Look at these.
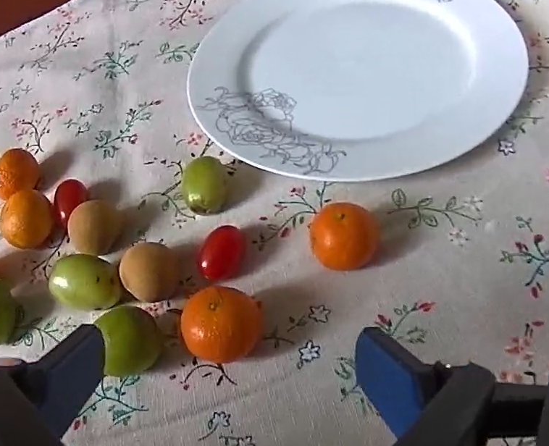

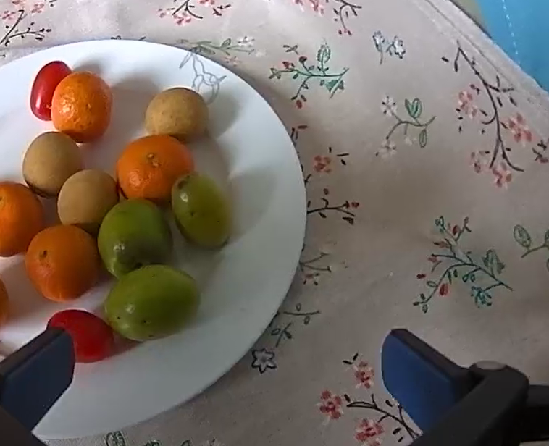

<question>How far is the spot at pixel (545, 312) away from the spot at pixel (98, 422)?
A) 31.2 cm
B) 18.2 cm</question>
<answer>B</answer>
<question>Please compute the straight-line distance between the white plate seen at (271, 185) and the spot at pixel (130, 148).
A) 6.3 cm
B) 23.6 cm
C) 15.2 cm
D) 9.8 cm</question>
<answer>A</answer>
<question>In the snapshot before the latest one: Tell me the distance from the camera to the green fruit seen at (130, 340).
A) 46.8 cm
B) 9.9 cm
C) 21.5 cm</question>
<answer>C</answer>
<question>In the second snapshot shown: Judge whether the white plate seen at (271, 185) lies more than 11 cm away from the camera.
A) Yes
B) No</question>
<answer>A</answer>
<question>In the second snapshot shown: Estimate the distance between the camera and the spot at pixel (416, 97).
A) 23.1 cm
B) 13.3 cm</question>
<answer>A</answer>
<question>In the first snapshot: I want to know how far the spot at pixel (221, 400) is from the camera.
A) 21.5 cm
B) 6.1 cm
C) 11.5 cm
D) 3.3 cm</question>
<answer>A</answer>
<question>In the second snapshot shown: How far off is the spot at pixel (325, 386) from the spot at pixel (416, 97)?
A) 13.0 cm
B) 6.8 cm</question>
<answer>A</answer>
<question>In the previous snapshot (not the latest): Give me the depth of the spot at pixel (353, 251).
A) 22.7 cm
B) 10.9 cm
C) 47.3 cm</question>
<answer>A</answer>
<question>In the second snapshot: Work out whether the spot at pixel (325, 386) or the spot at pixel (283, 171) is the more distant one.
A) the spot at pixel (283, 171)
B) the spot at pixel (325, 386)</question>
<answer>A</answer>
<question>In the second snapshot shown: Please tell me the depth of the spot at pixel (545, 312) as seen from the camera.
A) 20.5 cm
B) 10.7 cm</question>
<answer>A</answer>
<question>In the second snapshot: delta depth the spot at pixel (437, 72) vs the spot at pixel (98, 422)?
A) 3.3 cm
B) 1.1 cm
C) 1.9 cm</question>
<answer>A</answer>
